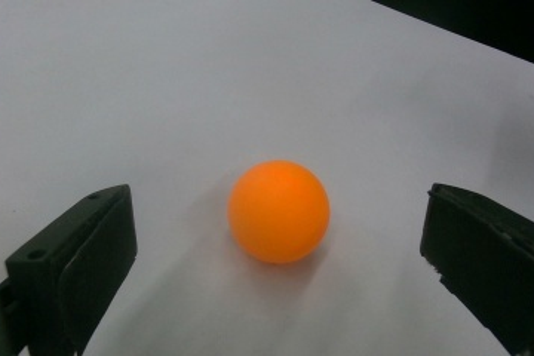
Operator: Hey, how wide's the orange ball?
[1] 2.2cm
[2] 3.6cm
Robot: 2
